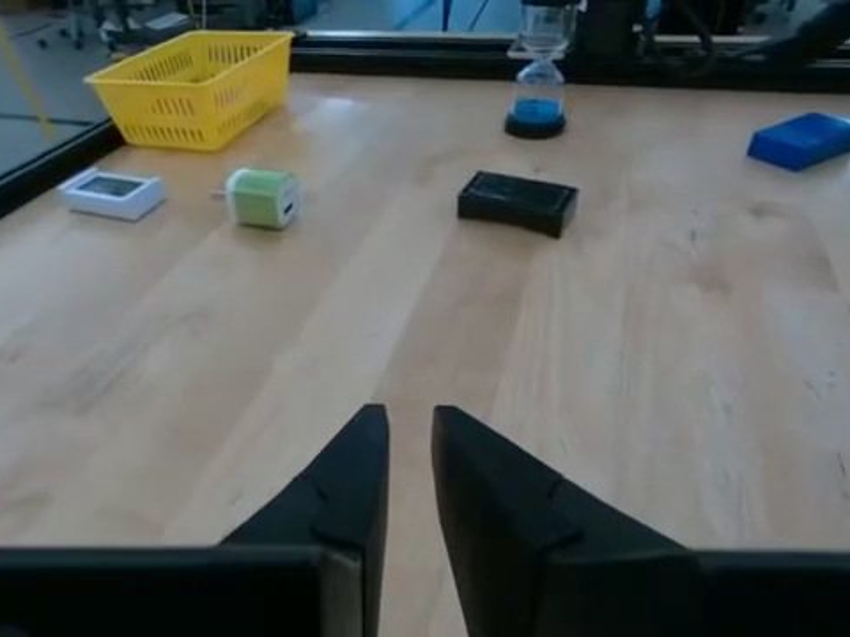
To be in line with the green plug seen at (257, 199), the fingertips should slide 67 mm left.
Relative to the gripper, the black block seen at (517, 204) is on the right.
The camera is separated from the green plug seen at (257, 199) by 335 mm.
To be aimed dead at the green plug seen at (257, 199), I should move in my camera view up.
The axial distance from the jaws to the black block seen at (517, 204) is 228 mm.
